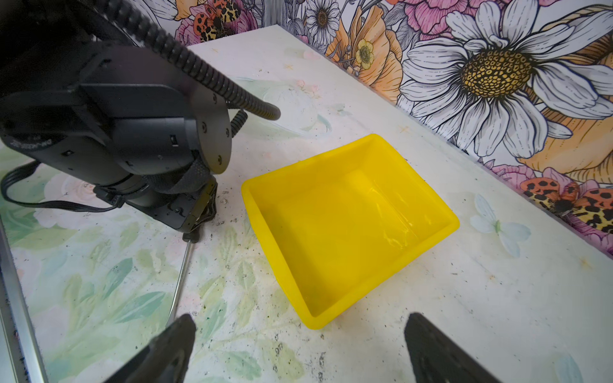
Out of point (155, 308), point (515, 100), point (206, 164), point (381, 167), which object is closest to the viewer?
point (206, 164)

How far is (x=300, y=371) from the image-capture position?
24.3 centimetres

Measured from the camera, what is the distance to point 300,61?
1.927 feet

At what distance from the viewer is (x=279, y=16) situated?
0.712 meters

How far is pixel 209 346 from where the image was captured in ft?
0.800

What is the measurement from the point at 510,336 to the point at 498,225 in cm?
17.6

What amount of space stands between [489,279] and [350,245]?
0.224m

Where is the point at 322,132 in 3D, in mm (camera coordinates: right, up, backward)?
(46, 136, -451)

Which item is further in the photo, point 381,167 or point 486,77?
point 486,77

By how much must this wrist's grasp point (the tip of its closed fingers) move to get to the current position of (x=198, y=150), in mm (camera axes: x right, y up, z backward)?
(-59, 78, -31)

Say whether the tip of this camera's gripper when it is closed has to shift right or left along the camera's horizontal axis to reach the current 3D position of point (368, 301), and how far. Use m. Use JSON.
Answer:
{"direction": "right", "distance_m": 0.094}

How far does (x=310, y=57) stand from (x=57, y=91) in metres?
0.616

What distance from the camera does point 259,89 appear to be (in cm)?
49.9

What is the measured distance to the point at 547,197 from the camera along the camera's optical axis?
436 millimetres

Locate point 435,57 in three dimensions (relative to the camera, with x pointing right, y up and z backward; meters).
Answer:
(0.290, 0.289, -0.458)

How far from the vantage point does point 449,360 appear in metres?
0.066

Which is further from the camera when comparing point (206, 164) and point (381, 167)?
point (381, 167)

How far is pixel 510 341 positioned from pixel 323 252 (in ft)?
0.898

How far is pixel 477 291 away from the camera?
0.317 metres

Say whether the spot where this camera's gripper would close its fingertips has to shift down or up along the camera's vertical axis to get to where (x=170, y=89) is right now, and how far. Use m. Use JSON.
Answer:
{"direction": "up", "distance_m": 0.101}

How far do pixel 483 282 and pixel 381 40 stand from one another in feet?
1.738

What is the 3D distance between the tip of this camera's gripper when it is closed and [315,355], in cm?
19.9

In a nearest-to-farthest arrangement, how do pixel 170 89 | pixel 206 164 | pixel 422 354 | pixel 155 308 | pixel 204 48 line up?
pixel 422 354
pixel 170 89
pixel 206 164
pixel 155 308
pixel 204 48

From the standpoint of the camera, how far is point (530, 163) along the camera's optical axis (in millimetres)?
429

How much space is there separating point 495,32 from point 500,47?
0.026 meters

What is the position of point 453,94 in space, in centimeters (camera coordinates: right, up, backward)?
(33.3, 21.8, -46.6)

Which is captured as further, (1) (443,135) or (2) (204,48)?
(2) (204,48)
